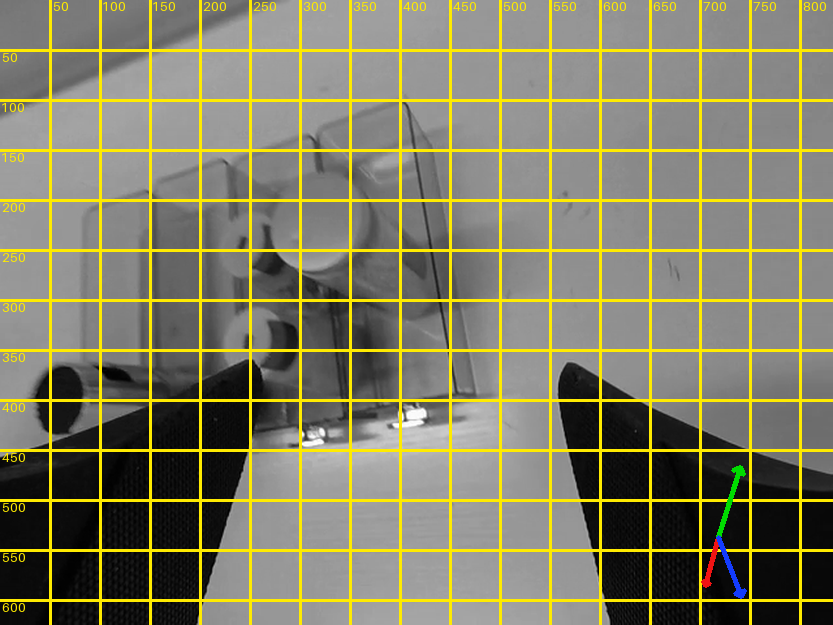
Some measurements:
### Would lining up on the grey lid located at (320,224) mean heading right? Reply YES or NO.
NO

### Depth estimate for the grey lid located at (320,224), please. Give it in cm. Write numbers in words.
twenty-seven centimetres

